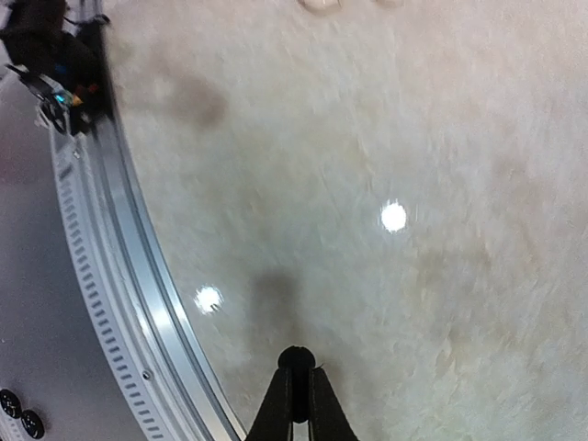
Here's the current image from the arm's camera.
Query: Estimate depth: the metal rail seen at x=110, y=266. [centimetres] Number only.
Result: 29.9
Query: What's the z-distance of the small black earbud seen at x=296, y=360 from the camera, in centimetres? Number only.
Result: 9.7
Query: Length of the straight line joining the metal rail seen at x=110, y=266 and the spot at pixel x=331, y=231, in centimetres? Number only.
Result: 23.8
Query: Distance, the spot at pixel x=364, y=400 to the small black earbud seen at x=296, y=360, in centimetres? Number only.
Result: 20.0
Query: how far between the spot at pixel x=108, y=196 and the spot at pixel x=438, y=40
[centimetres] Number only.
Result: 39.8
Query: How do the spot at pixel x=364, y=400 and the spot at pixel x=30, y=156 compare, which is closer to the camera?
Result: spot at pixel x=364, y=400
